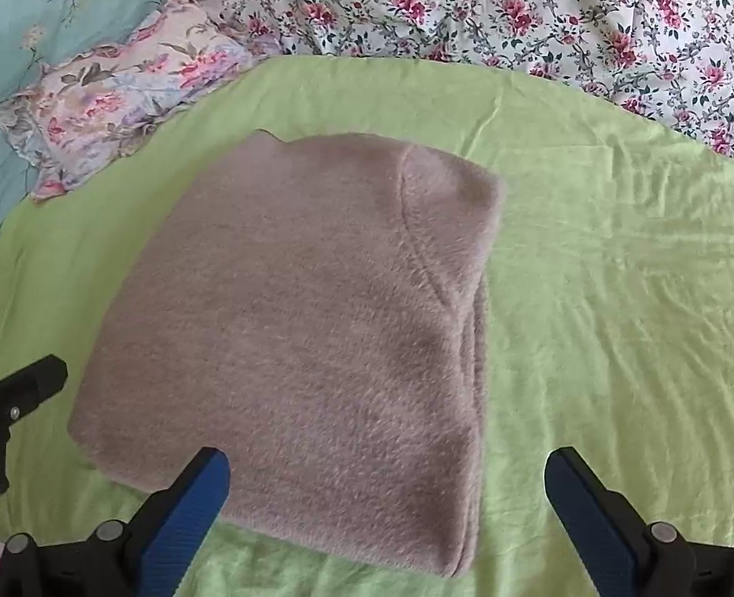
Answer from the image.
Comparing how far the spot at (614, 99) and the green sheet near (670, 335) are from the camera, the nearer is the green sheet near (670, 335).
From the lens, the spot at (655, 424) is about 17.2 cm away.
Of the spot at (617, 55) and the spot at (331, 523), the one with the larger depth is the spot at (617, 55).
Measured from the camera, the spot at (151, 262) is 21.0 cm away.
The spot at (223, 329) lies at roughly 18.1 cm from the camera.
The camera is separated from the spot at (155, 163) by 42.5 cm.
